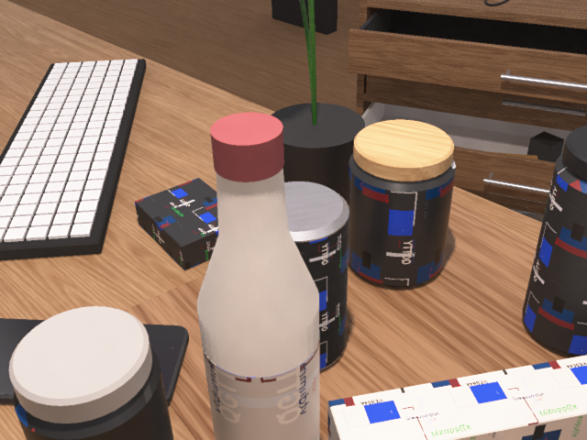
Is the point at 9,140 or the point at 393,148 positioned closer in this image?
the point at 393,148

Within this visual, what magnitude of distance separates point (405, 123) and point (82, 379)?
340mm

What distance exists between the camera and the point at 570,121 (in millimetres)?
1414

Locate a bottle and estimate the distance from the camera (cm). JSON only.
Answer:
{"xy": [258, 294], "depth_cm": 30.2}

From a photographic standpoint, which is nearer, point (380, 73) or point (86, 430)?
point (86, 430)

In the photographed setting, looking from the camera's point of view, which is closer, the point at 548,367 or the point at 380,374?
the point at 548,367

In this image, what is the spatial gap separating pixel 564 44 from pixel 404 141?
1135mm

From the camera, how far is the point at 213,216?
59.3 centimetres

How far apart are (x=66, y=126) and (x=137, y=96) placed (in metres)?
0.115

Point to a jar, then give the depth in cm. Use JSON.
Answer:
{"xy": [400, 202], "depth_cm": 49.6}

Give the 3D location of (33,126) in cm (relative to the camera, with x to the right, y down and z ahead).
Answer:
(-29.5, -10.5, 76.8)

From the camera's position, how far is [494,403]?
1.325 feet

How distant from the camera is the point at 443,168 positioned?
49.5 centimetres

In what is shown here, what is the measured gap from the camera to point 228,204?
0.940 feet

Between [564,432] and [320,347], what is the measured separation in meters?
0.158

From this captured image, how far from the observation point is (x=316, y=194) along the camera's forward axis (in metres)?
0.439

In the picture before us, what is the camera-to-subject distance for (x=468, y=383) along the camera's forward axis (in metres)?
0.417

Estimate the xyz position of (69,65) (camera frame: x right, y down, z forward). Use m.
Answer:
(-0.304, -0.210, 0.919)

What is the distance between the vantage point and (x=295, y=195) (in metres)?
0.438
